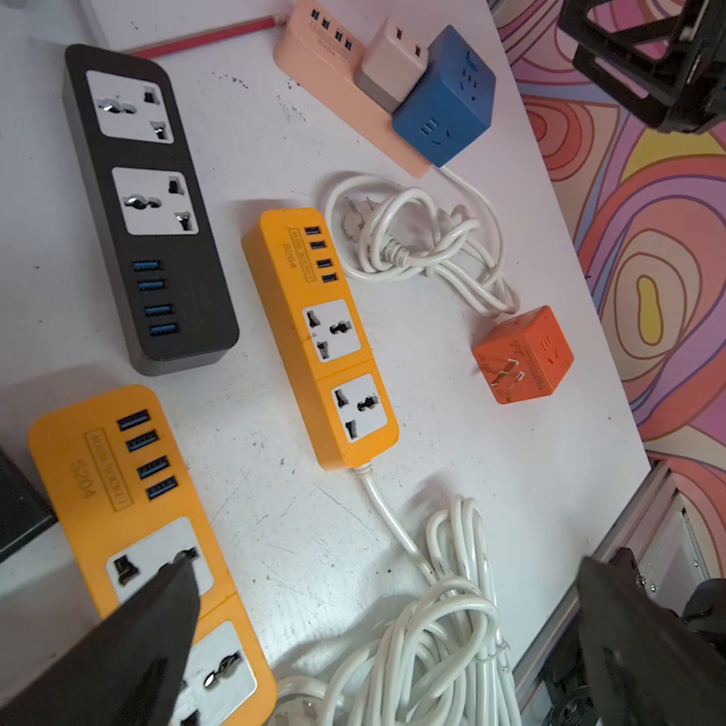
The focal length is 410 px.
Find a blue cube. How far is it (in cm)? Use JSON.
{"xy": [443, 117], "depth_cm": 32.7}
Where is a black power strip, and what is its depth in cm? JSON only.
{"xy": [181, 328], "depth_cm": 20.3}
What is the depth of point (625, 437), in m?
0.544
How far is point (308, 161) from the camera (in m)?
0.319
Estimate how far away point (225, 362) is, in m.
0.243
